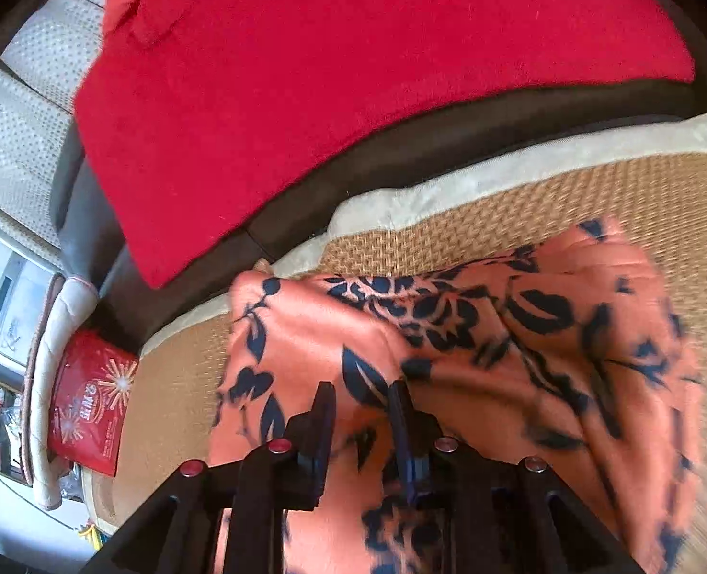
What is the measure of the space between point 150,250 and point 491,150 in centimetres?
44.7

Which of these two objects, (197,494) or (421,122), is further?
(421,122)

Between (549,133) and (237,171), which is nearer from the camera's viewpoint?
(549,133)

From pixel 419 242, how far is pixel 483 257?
0.044m

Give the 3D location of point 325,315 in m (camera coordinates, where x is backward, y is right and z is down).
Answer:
(-0.127, -0.012, 0.012)

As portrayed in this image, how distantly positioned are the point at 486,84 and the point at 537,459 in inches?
10.37

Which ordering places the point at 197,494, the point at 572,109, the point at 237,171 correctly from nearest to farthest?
the point at 197,494 → the point at 572,109 → the point at 237,171

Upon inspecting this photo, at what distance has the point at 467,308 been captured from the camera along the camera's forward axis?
0.131 m

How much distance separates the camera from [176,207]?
0.318 metres

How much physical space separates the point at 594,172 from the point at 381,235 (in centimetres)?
16.1

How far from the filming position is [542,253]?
134mm

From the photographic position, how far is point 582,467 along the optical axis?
7.0 centimetres

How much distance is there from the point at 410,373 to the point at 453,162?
0.671ft

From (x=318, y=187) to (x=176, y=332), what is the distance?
289 mm

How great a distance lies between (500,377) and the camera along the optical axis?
0.105 meters

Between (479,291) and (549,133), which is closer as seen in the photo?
(479,291)

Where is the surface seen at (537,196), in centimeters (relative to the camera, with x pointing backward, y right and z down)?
(-15.6, 11.7, -6.0)

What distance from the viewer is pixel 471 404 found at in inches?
4.08

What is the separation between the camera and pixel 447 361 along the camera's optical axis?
0.382 feet

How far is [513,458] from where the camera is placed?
0.084 meters

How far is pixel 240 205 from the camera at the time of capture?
12.05 inches

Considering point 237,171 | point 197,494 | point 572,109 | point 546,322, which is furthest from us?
point 237,171

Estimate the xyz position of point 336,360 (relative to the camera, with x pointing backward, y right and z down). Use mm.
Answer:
(-120, -7, 30)
